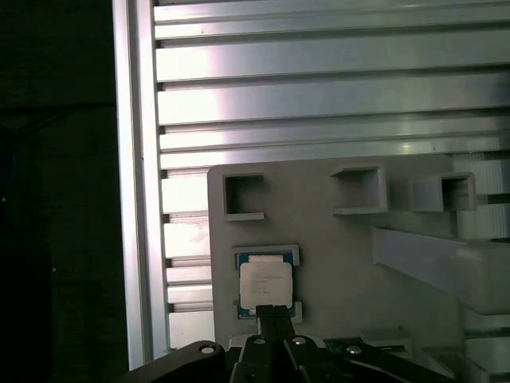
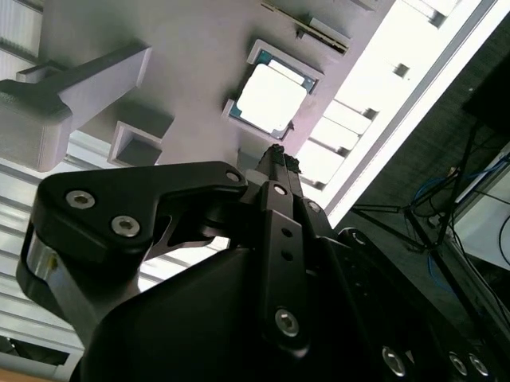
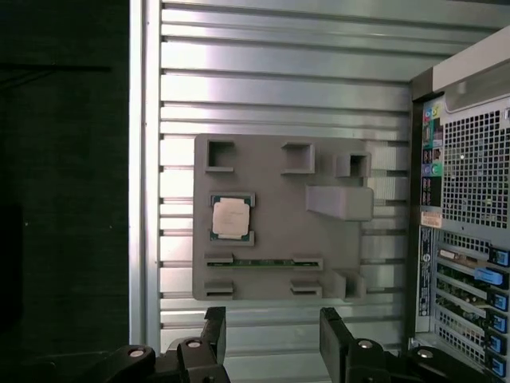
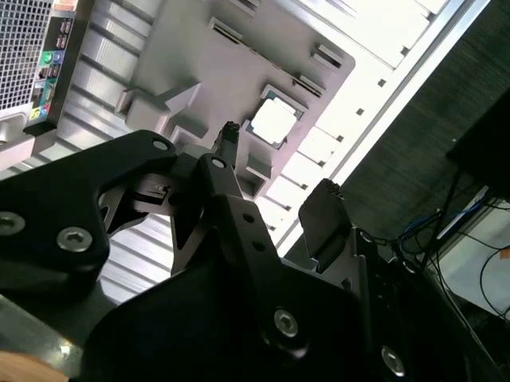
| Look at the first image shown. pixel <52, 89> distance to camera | 114 cm. |
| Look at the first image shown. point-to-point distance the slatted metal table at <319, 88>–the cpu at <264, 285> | 18 cm. |
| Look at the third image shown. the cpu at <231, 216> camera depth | 38 cm. |
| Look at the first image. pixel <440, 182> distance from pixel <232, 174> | 16 cm. |
